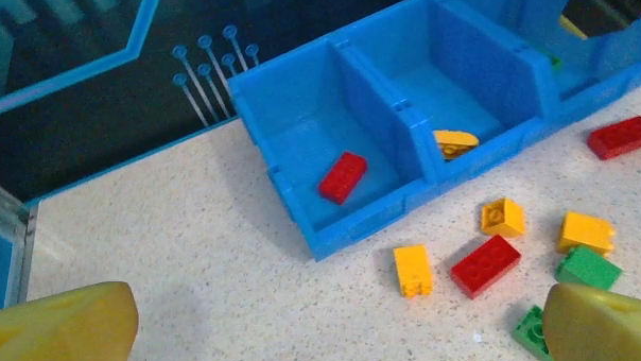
Given that the red two-by-four studded plastic brick near (346, 173) won't move, must the small red studded plastic brick near (483, 267) go left or right to reach it? -> Left.
Is 58 centimeters of forward travel enough to carry the fingertips beyond the point where they line up with the yellow brick near (414, 274)? Write 1 for yes and 0 for no. -> 1
If the small red studded plastic brick near (483, 267) were slid to the red two-by-four studded plastic brick near (346, 173), which way would it move in the image, down or up? -> Up.
Judging by the picture, is the gripper right of the yellow brick near (414, 274) or left of it? -> Left.
Should the yellow brick near (414, 274) go down or up in the frame in order to reach the red two-by-four studded plastic brick near (346, 173)? -> Up.
